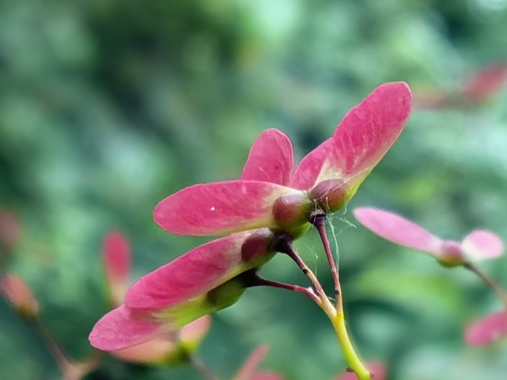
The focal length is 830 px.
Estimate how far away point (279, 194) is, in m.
0.110
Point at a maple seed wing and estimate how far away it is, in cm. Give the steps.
Pixel: (220, 208)
Opposite edges: (154, 217), (299, 192)
Size in pixels = √((299 − 154)² + (217 − 192)²) = 147 px
Actual size ≈ 1.9 cm
Depth = focal length × actual size ÷ size in pixels = 830 × 1.9 ÷ 147 = 10.7 cm
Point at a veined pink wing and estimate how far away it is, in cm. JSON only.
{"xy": [270, 158], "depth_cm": 11.8}
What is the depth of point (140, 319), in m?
0.113
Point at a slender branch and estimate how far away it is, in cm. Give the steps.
Pixel: (330, 258)
Opposite edges: (318, 216), (343, 309)
Size in pixels = √((343 − 318)² + (309 − 216)²) = 96 px
Actual size ≈ 1.3 cm
Depth = focal length × actual size ÷ size in pixels = 830 × 1.3 ÷ 96 = 11.2 cm
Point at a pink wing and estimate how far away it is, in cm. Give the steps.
Pixel: (198, 271)
Opposite edges: (126, 304), (270, 237)
Size in pixels = √((270 − 126)² + (304 − 237)²) = 159 px
Actual size ≈ 2.1 cm
Depth = focal length × actual size ÷ size in pixels = 830 × 2.1 ÷ 159 = 11.0 cm
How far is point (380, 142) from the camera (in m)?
0.108
